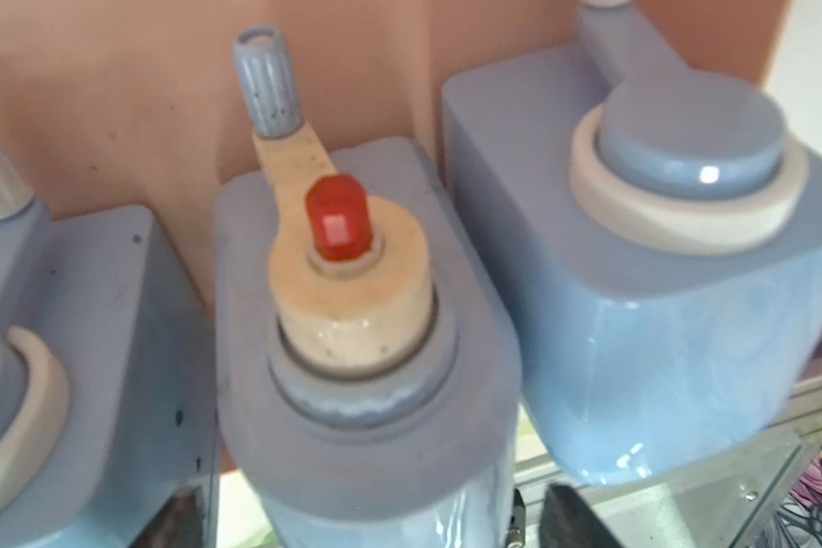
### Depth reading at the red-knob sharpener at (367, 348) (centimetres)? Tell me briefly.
It's about 7.9 centimeters away.

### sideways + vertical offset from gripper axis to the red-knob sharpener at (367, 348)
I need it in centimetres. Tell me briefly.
It needs 0.2 centimeters to the left and 3.4 centimeters up.

